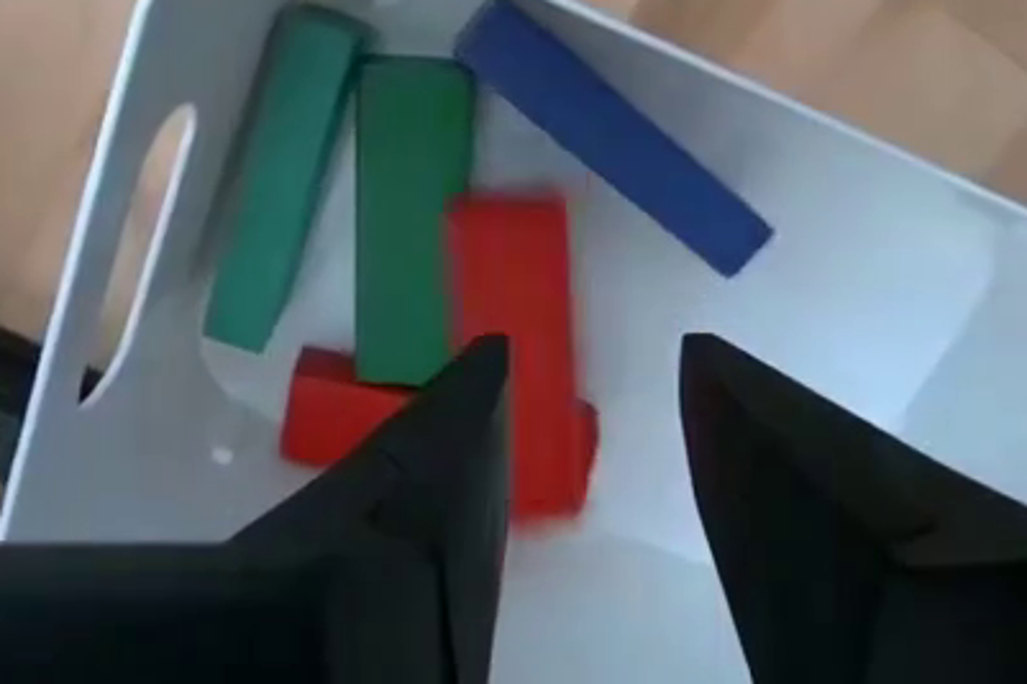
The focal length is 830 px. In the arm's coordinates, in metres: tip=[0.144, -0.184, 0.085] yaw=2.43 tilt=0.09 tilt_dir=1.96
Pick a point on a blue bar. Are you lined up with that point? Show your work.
Blue bar: pixel (608, 134)
Going straight down, the gripper lands at: (524, 164)
Gap right in the image ≈ 0.015 m
Gap up in the image ≈ 0.015 m
Image right, in the arm's axes = (cos(yaw), sin(yaw)) = (cos(2.43), sin(2.43)) = (-0.757, 0.653)
Image up, in the arm's axes = (-sin(yaw), cos(yaw)) = (-0.653, -0.757)
Move = gap right · image right + gap up · image up = 0.015 · (-0.757, 0.653) + 0.015 · (-0.653, -0.757) = (-0.021, -0.002) m
Goal = tip + move = (0.144, -0.184) + (-0.021, -0.002) = (0.123, -0.186) m
Length of the move = √((-0.021)² + (-0.002)²) = 0.021 m
Lined up (within 0.02 m)? 0.021 ≥ 0.02, so no
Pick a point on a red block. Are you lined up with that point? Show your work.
Red block: pixel (510, 272)
Going straight down, the gripper lands at: (524, 164)
Gap right in the image ≈ -0.004 m
Gap up in the image ≈ -0.018 m
Image right, in the arm's axes = (cos(yaw), sin(yaw)) = (cos(2.43), sin(2.43)) = (-0.757, 0.653)
Image up, in the arm's axes = (-sin(yaw), cos(yaw)) = (-0.653, -0.757)
Move = gap right · image right + gap up · image up = -0.004 · (-0.757, 0.653) + (-0.018) · (-0.653, -0.757) = (0.015, 0.011) m
Goal = tip + move = (0.144, -0.184) + (0.015, 0.011) = (0.159, -0.173) m
Length of the move = √(0.015² + 0.011²) = 0.019 m
Lined up (within 0.02 m)? 0.019 < 0.02, so yes
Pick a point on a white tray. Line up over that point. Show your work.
White tray: pixel (889, 272)
Going straight down, the gripper lands at: (524, 164)
Gap right in the image ≈ 0.093 m
Gap up in the image ≈ -0.030 m
Image right, in the arm's axes = (cos(yaw), sin(yaw)) = (cos(2.43), sin(2.43)) = (-0.757, 0.653)
Image up, in the arm's axes = (-sin(yaw), cos(yaw)) = (-0.653, -0.757)
Move = gap right · image right + gap up · image up = 0.093 · (-0.757, 0.653) + (-0.030) · (-0.653, -0.757) = (-0.051, 0.083) m
Goal = tip + move = (0.144, -0.184) + (-0.051, 0.083) = (0.093, -0.101) m
Length of the move = √((-0.051)² + 0.083²) = 0.097 m
Lined up to begin with (within 0.02 m)? 0.097 ≥ 0.02, so no
